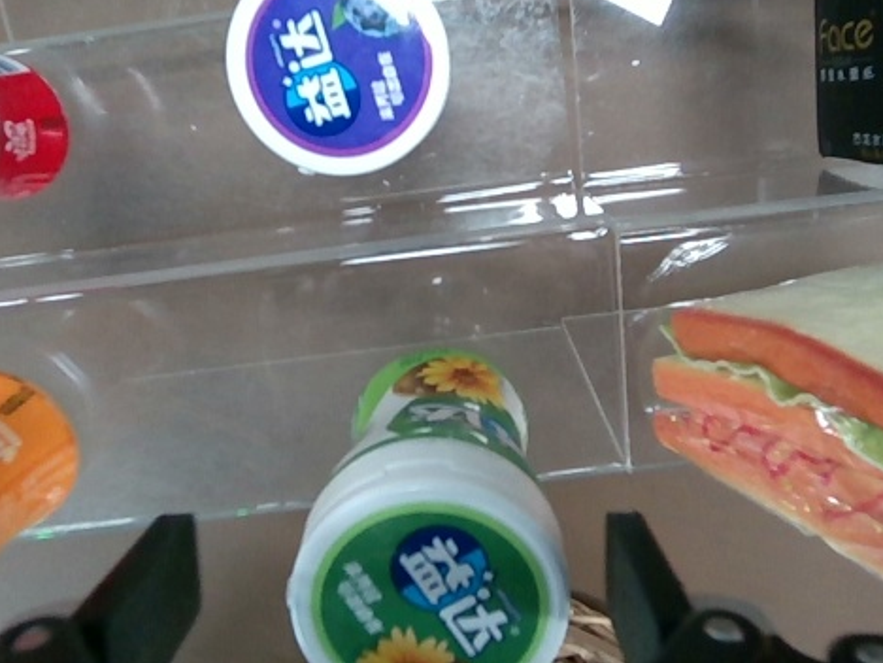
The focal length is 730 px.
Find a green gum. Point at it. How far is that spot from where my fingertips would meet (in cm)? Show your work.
Where the fingertips would meet: pixel (408, 523), depth ≈ 15.5 cm
Green gum: pixel (431, 560), depth ≈ 13.9 cm
Ahead = object depth - fingertip depth = 13.9 - 15.5 = -1.6 cm
Right of the fingertips ≈ 0.5 cm
Down from the fingertips ≈ 0.2 cm
Straight-line distance = √(ahead² + right² + down²) = √((-1.6)² + 0.5² + 0.2²) = 1.7 cm
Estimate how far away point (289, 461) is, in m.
0.23
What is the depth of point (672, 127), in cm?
34.4
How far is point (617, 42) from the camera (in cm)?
33.6
